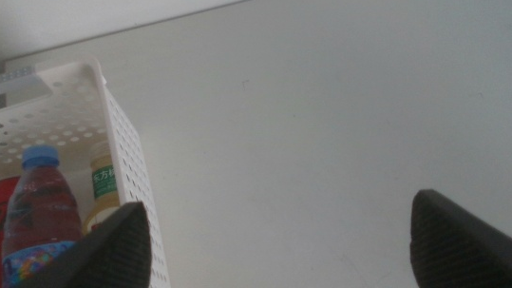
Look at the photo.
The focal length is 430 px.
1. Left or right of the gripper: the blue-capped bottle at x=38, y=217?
left
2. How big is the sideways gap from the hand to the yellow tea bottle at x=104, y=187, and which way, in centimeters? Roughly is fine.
left by 17 cm
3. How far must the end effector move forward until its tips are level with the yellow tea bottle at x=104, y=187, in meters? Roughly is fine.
0.28 m
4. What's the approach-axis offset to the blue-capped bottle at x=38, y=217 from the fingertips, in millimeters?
205 mm
